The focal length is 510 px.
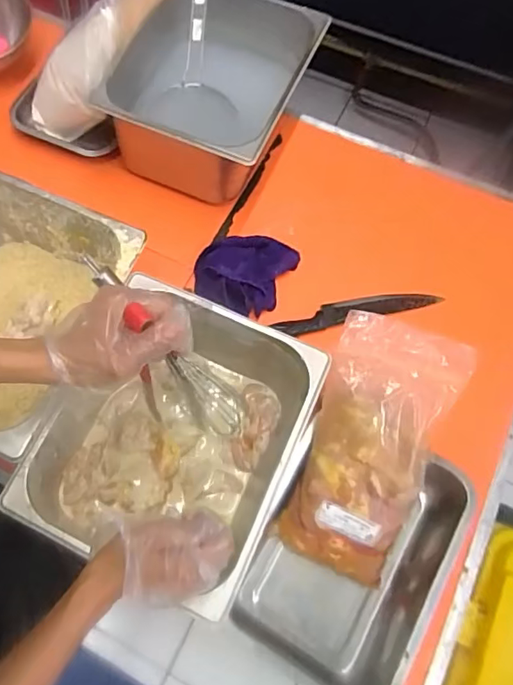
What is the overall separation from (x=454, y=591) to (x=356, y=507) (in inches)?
6.84

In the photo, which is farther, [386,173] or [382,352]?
[386,173]

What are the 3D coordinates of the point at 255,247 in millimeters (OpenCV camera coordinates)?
(-16, -142, 803)

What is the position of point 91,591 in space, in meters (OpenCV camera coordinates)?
(-0.150, 0.222, 0.415)

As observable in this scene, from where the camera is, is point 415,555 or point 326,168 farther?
point 326,168

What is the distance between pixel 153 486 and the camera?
0.634 m

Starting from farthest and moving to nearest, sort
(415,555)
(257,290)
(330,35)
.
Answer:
(330,35)
(257,290)
(415,555)

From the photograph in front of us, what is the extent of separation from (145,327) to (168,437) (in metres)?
0.260

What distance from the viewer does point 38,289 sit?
719mm

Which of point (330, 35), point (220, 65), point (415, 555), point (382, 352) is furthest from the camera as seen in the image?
point (330, 35)

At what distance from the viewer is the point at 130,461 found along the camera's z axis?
63.5 centimetres

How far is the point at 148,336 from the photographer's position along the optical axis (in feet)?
1.358

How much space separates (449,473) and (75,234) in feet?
1.926

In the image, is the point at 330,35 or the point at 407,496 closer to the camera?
the point at 407,496

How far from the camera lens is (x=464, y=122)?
6.967ft

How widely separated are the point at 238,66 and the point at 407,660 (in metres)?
0.879

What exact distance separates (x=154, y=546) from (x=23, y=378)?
0.194 metres

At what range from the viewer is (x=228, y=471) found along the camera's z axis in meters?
0.661

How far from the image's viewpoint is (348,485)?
617 millimetres

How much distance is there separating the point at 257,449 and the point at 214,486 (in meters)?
0.074

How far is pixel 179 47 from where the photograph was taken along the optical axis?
0.873 metres

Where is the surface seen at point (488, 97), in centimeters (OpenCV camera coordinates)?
(77.7, -86.1, 208.0)

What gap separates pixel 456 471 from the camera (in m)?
0.677
